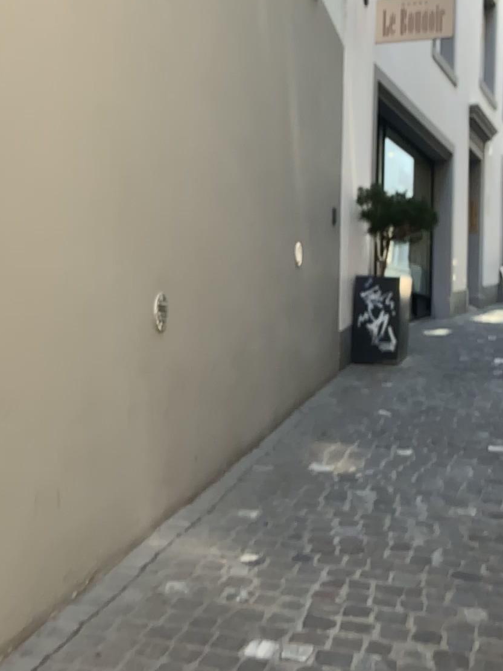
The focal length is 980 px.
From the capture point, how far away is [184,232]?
13.6 ft

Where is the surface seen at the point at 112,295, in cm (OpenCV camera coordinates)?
(-48, -14, 338)

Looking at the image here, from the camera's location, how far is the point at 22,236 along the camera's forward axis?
2.78 m

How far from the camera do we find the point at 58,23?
292cm

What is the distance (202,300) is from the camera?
445 centimetres

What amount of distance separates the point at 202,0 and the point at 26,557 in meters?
2.62

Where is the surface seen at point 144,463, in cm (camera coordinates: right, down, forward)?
(-40, 48, 371)

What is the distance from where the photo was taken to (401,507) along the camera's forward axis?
4127 mm

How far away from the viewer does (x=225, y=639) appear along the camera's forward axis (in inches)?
112

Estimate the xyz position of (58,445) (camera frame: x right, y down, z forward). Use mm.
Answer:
(-593, 335, 3018)

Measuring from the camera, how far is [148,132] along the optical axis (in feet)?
12.0

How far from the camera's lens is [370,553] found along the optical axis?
3568 millimetres

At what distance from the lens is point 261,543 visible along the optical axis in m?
3.66
